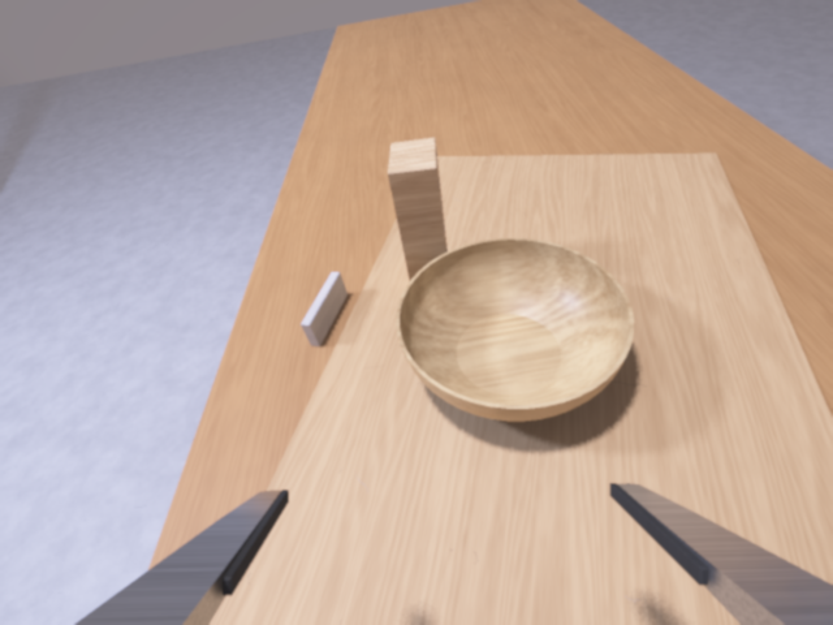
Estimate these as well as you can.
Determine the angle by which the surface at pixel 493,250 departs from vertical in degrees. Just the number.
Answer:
8
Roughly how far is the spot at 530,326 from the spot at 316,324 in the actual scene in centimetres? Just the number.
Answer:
16
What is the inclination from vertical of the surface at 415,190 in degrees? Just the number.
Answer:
0
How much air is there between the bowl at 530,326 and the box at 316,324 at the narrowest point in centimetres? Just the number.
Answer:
7
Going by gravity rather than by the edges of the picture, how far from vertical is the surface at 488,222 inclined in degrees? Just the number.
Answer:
90
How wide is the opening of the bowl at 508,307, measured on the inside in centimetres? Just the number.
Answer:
14
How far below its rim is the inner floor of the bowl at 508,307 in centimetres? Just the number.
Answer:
4
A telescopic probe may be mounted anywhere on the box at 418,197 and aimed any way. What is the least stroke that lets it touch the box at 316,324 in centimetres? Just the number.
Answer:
6
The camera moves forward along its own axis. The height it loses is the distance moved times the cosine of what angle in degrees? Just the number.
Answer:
44
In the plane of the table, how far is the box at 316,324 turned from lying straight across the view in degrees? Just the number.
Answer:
75
